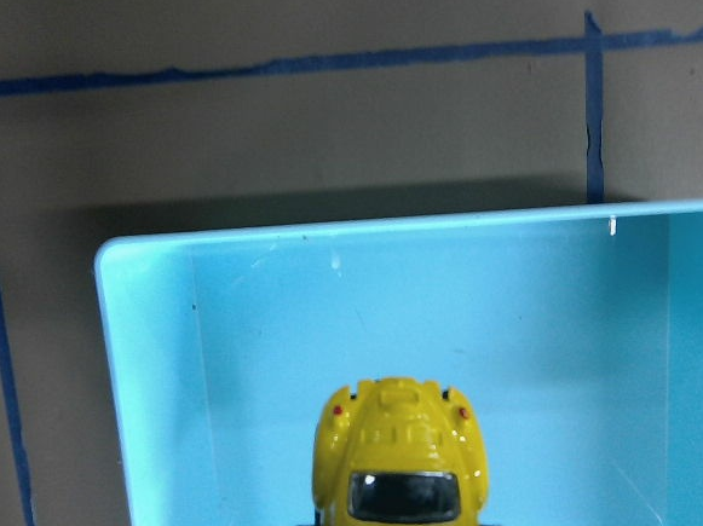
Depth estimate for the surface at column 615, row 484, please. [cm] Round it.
38 centimetres.

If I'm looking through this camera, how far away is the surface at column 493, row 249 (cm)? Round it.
Around 35 centimetres.

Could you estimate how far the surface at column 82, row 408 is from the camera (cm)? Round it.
38 centimetres, roughly.

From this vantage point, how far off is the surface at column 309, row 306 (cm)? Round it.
Depth: 36 centimetres.

